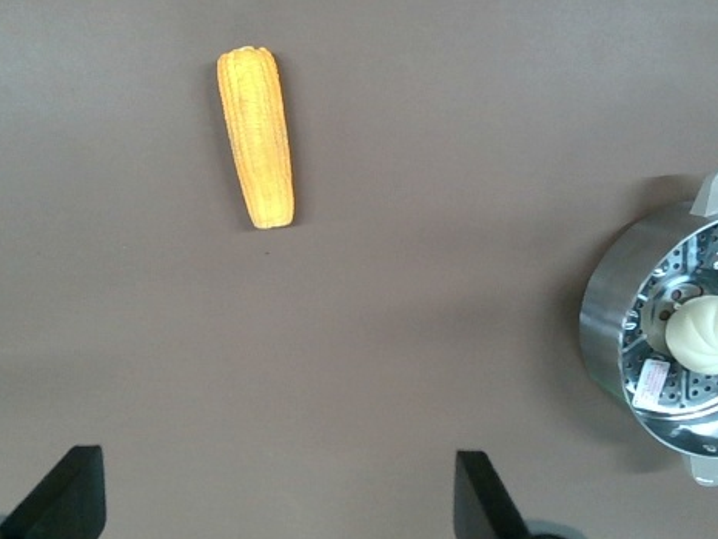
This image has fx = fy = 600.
- the corn near (247,68) offset from the gripper tips along pointing direction (cm): 34.8
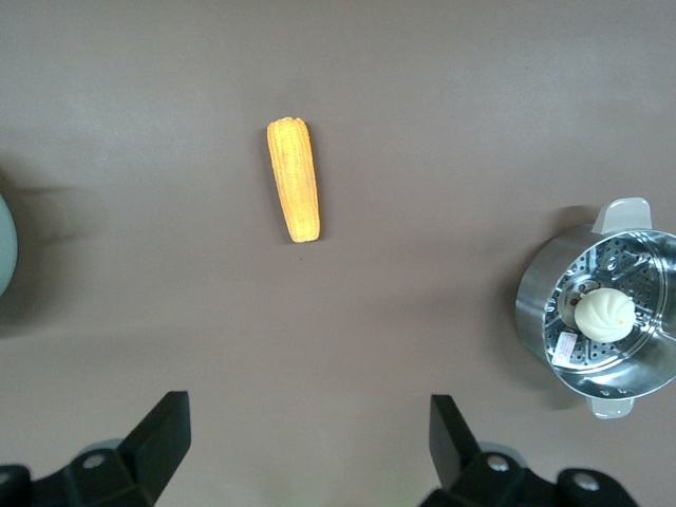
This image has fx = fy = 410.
- the corn near (287,132) offset from the gripper tips along pointing direction (cm): 34.8
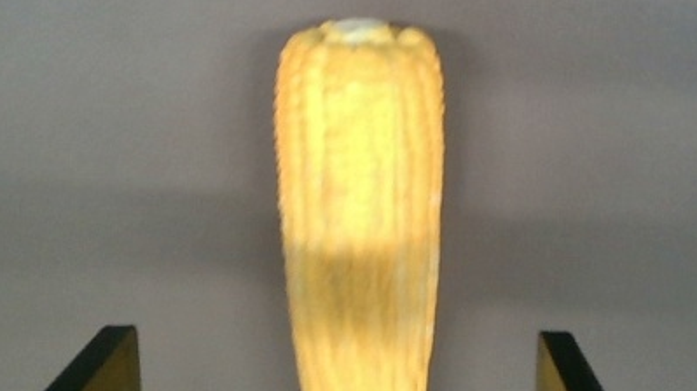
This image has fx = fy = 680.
- the corn near (358,81) offset from the gripper tips along pointing direction (cm): 3.0
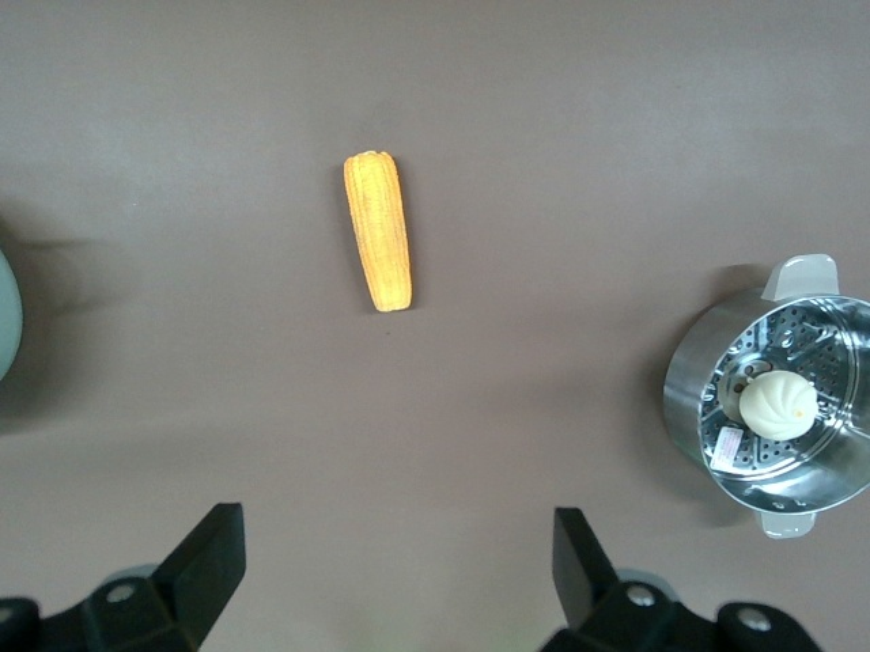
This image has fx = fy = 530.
- the corn near (370,170) offset from the gripper tips along pointing direction (cm): 34.8
